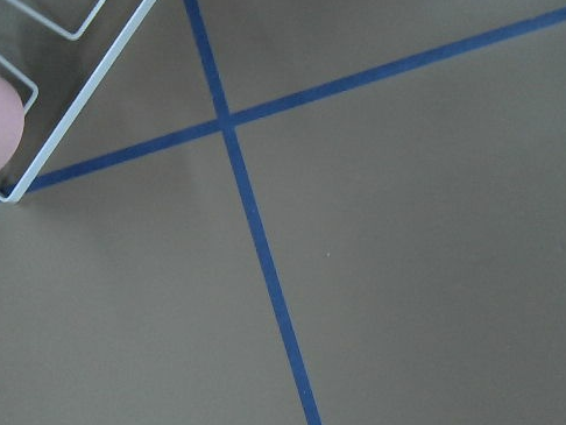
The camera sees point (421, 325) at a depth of 39 cm.
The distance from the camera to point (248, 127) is 40 cm.
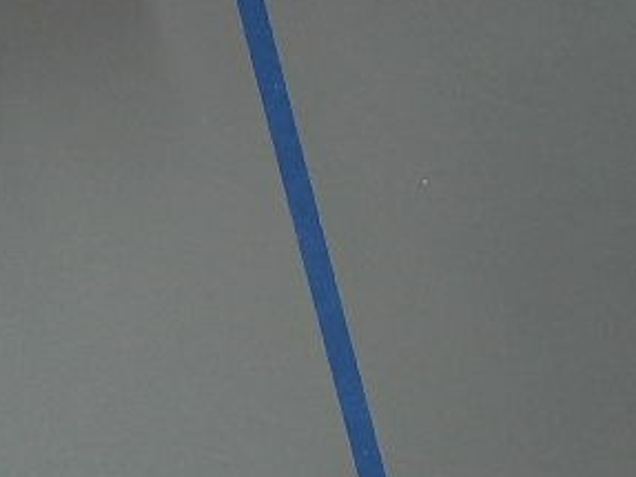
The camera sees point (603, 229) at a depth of 38 cm.
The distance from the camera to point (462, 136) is 38 cm.
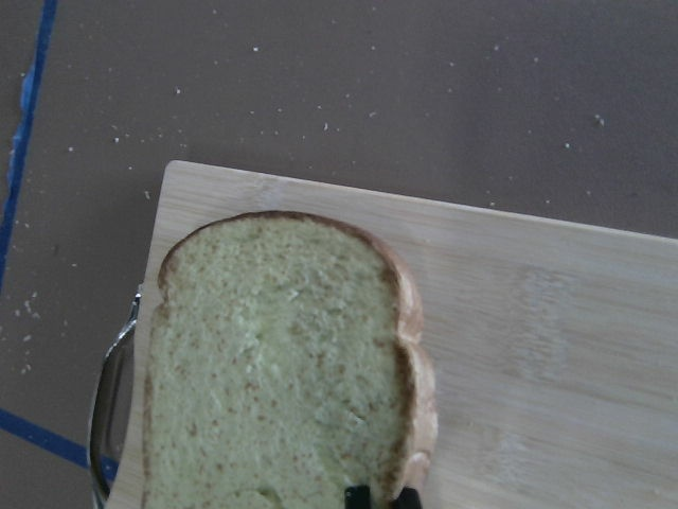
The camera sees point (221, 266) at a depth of 17 cm.
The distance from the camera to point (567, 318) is 16 cm.
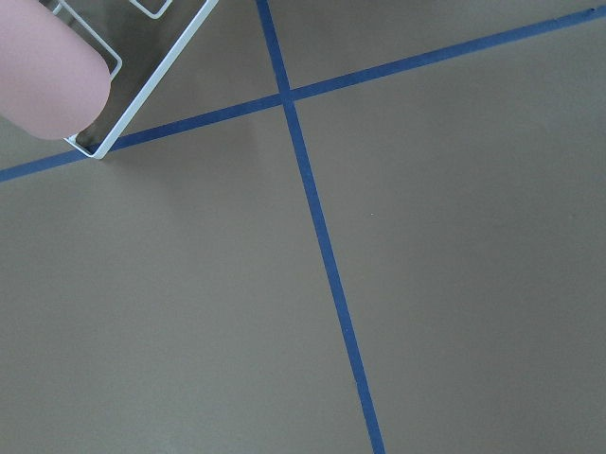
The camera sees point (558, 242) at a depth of 37 cm.
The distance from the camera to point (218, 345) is 38 cm.
